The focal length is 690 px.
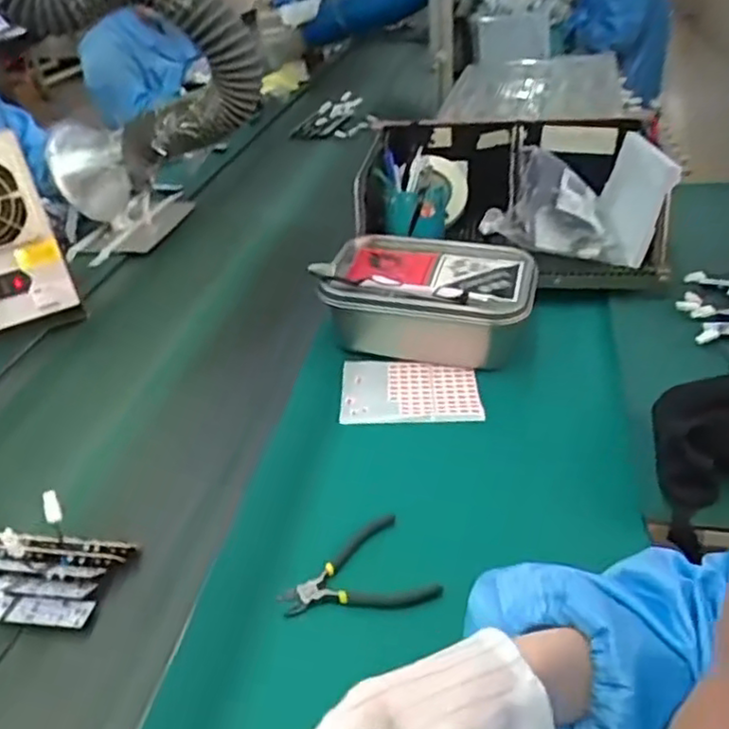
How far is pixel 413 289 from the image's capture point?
31.50 inches

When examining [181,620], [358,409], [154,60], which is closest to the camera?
[181,620]

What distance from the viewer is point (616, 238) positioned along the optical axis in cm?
108.1

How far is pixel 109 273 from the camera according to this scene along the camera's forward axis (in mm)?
1097

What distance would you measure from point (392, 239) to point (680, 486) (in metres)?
0.48

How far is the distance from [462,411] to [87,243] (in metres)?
0.76

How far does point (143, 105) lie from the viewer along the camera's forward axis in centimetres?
234.4

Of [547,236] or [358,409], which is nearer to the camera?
[358,409]

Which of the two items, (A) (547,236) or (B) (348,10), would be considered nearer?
(A) (547,236)

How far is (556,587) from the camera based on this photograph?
421 mm

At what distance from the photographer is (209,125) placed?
3.743ft

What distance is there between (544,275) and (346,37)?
204.5 centimetres

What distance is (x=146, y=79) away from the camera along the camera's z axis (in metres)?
2.29

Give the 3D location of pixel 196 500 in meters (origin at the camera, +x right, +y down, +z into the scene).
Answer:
(-0.218, 0.176, 0.891)

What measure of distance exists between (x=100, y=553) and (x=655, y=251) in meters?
0.77

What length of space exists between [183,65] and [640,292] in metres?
1.92

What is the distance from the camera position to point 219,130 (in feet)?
3.79

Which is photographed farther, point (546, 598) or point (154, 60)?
point (154, 60)

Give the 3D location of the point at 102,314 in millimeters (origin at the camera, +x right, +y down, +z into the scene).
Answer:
(-392, -74, 1031)

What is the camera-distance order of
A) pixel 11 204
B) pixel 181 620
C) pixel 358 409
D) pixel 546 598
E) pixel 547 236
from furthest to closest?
pixel 547 236 → pixel 11 204 → pixel 358 409 → pixel 181 620 → pixel 546 598

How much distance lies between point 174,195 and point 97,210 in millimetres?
220

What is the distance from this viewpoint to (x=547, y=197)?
102.6 cm

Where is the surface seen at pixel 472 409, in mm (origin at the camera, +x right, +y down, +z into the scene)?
(119, 49, 755)
